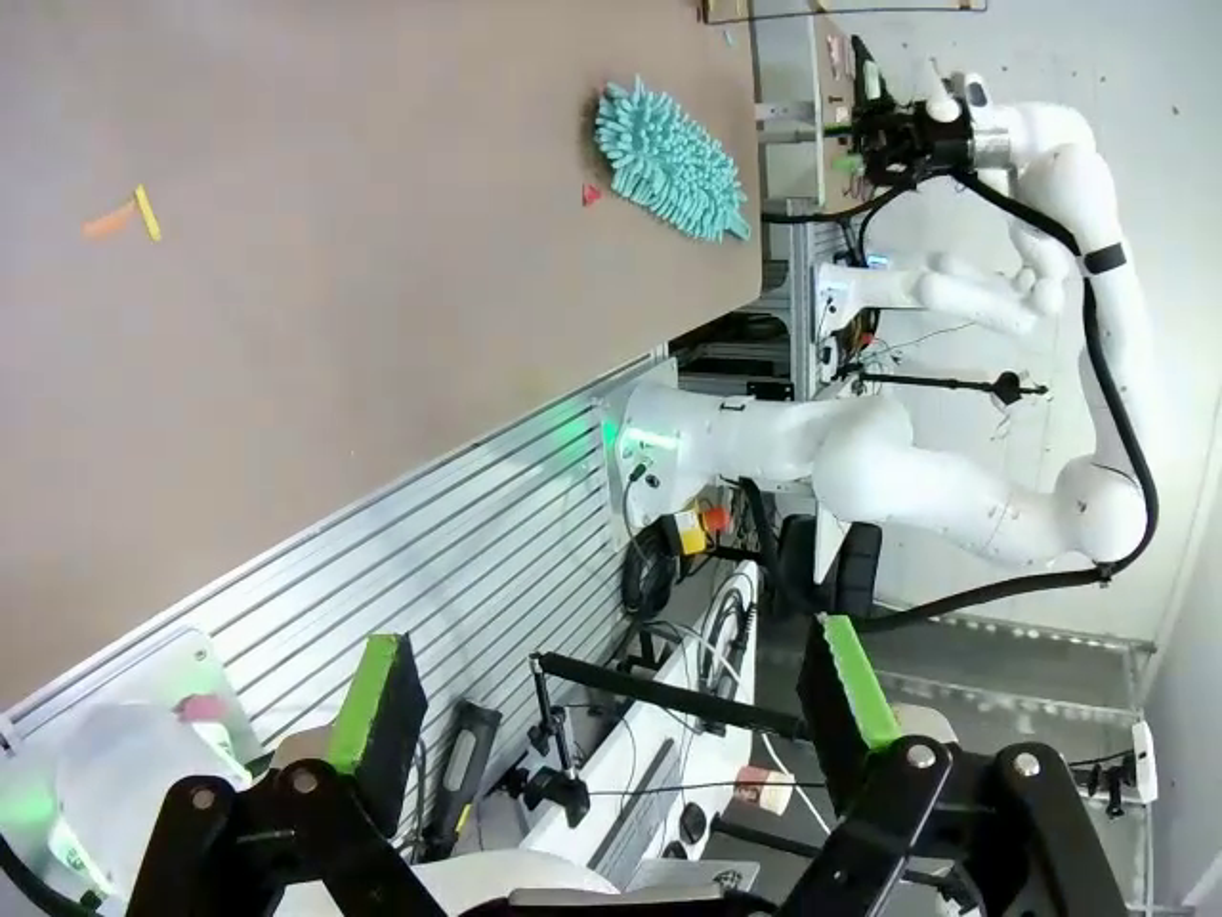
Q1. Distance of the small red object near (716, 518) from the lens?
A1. 1159 millimetres.

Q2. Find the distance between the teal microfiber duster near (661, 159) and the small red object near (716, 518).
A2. 644 millimetres.

